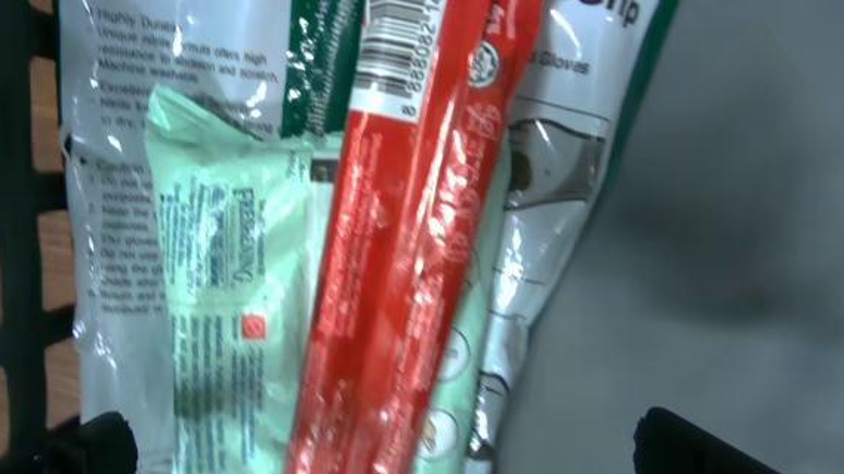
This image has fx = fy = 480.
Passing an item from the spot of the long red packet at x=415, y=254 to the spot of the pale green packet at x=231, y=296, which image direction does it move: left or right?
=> left
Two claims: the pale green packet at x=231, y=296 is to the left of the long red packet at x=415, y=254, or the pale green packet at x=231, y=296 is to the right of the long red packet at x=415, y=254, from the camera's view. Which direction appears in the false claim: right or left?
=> right
